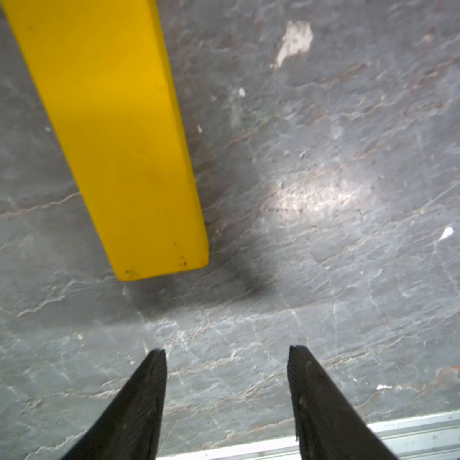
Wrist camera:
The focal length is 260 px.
Along the line the hand is pointing, how far ahead of the fingertips does the yellow block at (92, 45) lie in mm? A rough figure will do.
Around 5 millimetres.
From the wrist camera's point of view, how high or low is the yellow block relative to the gripper's aim in mm? A rough figure will do.
95 millimetres up.
From the wrist camera view, is the yellow block on the gripper's left side? Reply YES or NO.
YES.
